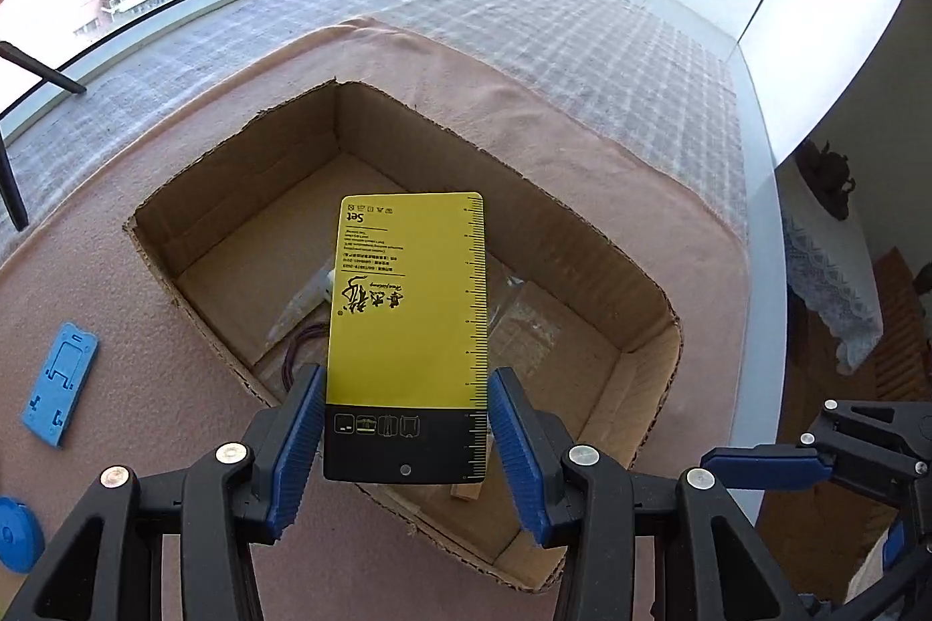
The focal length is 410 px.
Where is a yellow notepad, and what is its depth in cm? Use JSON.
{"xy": [407, 360], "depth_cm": 11.3}
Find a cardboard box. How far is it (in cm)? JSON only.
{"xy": [236, 236], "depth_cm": 25.0}
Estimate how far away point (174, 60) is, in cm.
36.8
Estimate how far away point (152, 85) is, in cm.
34.0
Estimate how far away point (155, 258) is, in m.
0.202
